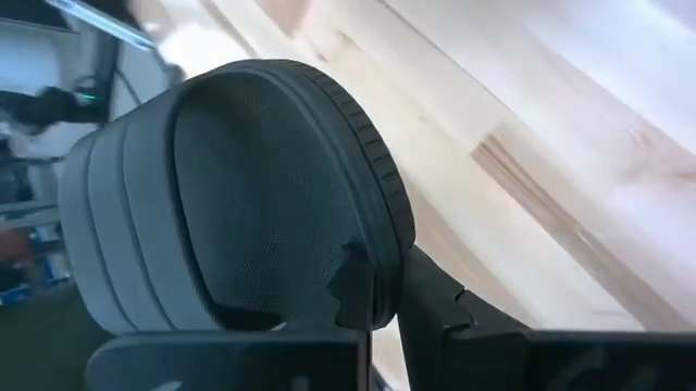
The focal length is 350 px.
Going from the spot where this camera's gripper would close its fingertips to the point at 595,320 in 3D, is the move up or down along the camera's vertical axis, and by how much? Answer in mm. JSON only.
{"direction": "down", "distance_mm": 66}

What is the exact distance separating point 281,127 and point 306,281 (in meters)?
0.056

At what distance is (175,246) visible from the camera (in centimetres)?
10.9

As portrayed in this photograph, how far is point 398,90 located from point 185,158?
216 millimetres

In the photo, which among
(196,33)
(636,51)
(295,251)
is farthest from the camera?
(196,33)

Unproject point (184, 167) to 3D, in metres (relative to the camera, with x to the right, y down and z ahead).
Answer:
(-0.064, -0.011, 0.137)

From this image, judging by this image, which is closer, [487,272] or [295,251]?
[295,251]

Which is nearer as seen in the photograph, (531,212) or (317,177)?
(317,177)

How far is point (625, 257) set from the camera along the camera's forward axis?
222 mm

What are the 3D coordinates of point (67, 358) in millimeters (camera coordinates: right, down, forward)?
(-449, 259, 558)

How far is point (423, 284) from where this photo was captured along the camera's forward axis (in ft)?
0.252

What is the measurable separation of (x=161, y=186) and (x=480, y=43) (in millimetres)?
241

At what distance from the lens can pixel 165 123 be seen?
0.109 m

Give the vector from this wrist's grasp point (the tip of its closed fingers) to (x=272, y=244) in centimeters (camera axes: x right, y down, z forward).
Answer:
(-4.0, 0.0, 2.6)

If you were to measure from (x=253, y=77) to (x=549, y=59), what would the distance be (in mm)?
208

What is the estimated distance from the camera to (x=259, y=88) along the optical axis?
115mm

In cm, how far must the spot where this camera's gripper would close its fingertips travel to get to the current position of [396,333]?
27.2

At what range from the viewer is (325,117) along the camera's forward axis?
10.5 centimetres

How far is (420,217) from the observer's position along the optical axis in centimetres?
31.4

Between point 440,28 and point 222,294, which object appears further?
point 440,28

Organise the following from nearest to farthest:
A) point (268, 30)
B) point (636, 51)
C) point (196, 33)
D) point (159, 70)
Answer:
point (636, 51) < point (268, 30) < point (196, 33) < point (159, 70)

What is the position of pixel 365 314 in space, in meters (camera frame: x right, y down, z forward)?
(0.003, 0.021, 0.064)

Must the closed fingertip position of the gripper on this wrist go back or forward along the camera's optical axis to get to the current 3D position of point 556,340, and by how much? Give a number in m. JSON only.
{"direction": "back", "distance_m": 0.074}

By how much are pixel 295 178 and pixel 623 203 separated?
214 millimetres

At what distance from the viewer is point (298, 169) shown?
121 millimetres

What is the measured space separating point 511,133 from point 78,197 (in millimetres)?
254

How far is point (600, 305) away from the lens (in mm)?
235
